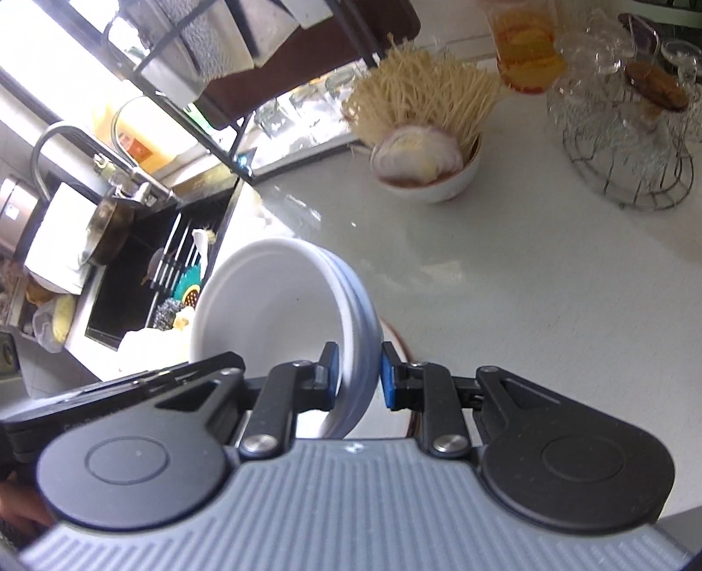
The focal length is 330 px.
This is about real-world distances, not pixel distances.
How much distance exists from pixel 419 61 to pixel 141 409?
346 mm

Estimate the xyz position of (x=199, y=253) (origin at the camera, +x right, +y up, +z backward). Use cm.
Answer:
(-33.8, 4.4, -64.7)

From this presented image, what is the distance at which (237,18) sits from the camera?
10.73 inches

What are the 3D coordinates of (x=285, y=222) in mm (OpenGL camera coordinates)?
(-100, 72, -450)

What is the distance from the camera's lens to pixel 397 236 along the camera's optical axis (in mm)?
348

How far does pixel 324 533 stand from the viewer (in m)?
0.035

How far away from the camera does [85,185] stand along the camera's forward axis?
874 mm

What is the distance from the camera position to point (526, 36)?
28.1 cm

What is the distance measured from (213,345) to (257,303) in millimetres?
38

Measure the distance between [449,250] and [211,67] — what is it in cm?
37.3

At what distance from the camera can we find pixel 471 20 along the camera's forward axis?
0.349m

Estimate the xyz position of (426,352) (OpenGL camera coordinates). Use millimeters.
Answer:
(62, -70, -280)

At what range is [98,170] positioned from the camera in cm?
86.4

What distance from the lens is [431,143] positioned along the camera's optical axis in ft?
0.802

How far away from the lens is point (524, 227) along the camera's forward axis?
0.927 ft

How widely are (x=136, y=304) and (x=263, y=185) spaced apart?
1.670 feet

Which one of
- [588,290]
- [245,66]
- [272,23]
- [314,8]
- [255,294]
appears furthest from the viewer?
[245,66]

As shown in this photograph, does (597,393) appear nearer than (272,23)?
Yes

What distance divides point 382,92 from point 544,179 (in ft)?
0.622

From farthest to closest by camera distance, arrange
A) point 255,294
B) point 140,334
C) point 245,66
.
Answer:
point 140,334 > point 245,66 > point 255,294

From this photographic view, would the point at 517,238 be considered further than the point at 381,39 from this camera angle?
No

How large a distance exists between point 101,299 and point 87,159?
1.972 ft

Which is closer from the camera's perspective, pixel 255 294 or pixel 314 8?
pixel 255 294
